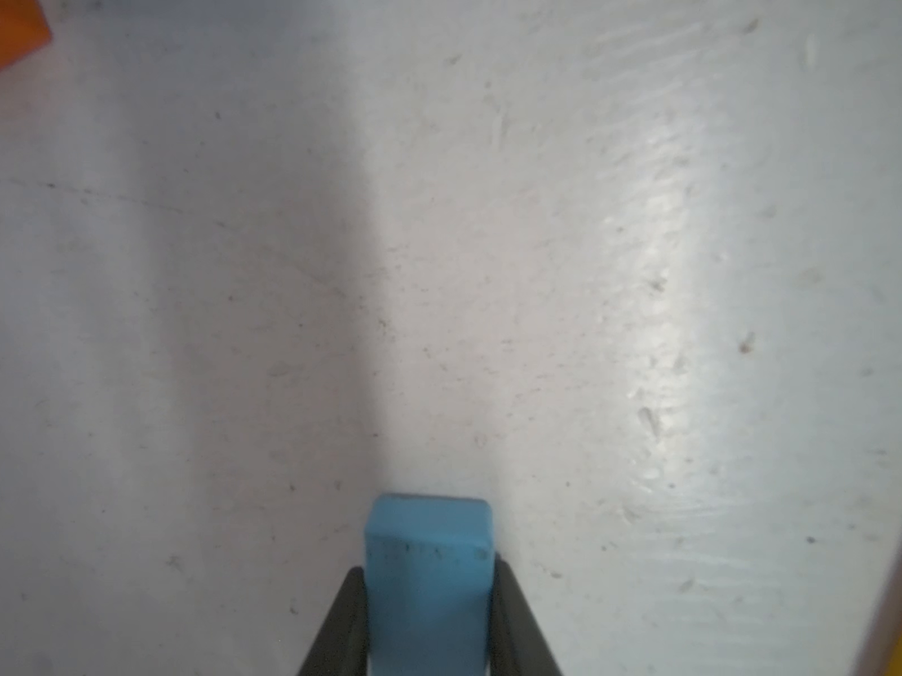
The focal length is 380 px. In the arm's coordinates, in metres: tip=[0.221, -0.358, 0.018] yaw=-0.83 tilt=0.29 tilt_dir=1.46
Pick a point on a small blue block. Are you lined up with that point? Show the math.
Small blue block: pixel (429, 528)
Spot straight below the gripper: (404, 572)
Offset right in the picture ~ 0.008 m
Offset up in the picture ~ 0.022 m
Picture right, in the arm's axes = (cos(yaw), sin(yaw)) = (cos(-0.83), sin(-0.83)) = (0.675, -0.738)
Picture up, in the arm's axes = (-sin(yaw), cos(yaw)) = (0.738, 0.675)
Move = offset right * picture right + offset up * picture up = 0.008 * (0.675, -0.738) + 0.022 * (0.738, 0.675) = (0.022, 0.009) m
New position = tip + move = (0.221, -0.358) + (0.022, 0.009) = (0.243, -0.349) m
Distance to move = sqrt(0.022**2 + 0.009**2) = 0.024 m
Lined up (within 0.02 m)? 0.024 >= 0.02, so no
